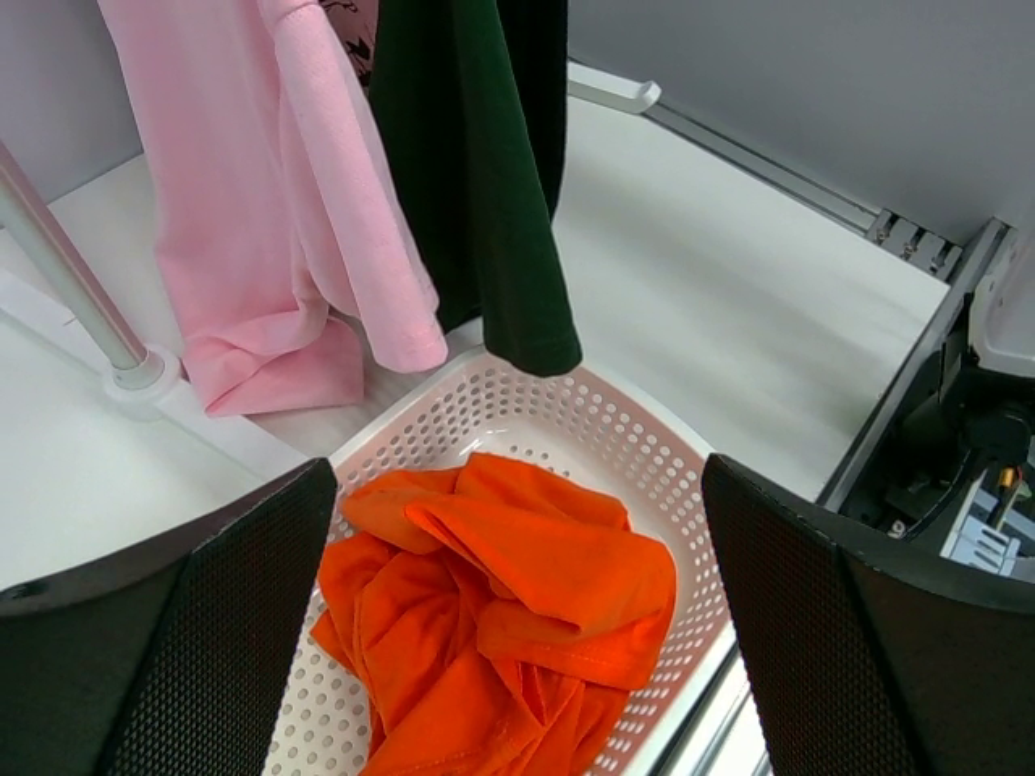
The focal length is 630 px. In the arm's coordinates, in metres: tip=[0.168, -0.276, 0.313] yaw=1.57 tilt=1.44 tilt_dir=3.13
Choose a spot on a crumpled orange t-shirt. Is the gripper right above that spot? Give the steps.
Crumpled orange t-shirt: pixel (502, 615)
Going straight down, the gripper lands at: (502, 642)
Error right in the picture ≈ 0.000 m
Error up in the picture ≈ 0.012 m
Picture right, in the arm's axes = (cos(yaw), sin(yaw)) = (cos(1.57), sin(1.57)) = (0.001, 1.000)
Picture up, in the arm's axes = (-sin(yaw), cos(yaw)) = (-1.000, 0.001)
Move = error right · picture right + error up · picture up = 0.000 · (0.001, 1.000) + 0.012 · (-1.000, 0.001) = (-0.012, 0.000) m
Goal = tip + move = (0.168, -0.276) + (-0.012, 0.000) = (0.156, -0.276) m
Length of the move = √((-0.012)² + 0.000²) = 0.012 m
Lined up (within 0.02 m)? 0.012 < 0.02, so yes
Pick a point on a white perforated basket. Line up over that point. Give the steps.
White perforated basket: pixel (647, 437)
Going straight down, the gripper lands at: (502, 642)
Error right in the picture ≈ 0.097 m
Error up in the picture ≈ 0.135 m
Picture right, in the arm's axes = (cos(yaw), sin(yaw)) = (cos(1.57), sin(1.57)) = (0.001, 1.000)
Picture up, in the arm's axes = (-sin(yaw), cos(yaw)) = (-1.000, 0.001)
Move = error right · picture right + error up · picture up = 0.097 · (0.001, 1.000) + 0.135 · (-1.000, 0.001) = (-0.135, 0.097) m
Goal = tip + move = (0.168, -0.276) + (-0.135, 0.097) = (0.033, -0.179) m
Length of the move = √((-0.135)² + 0.097²) = 0.166 m
Lined up already (within 0.02 m)? 0.166 ≥ 0.02, so no
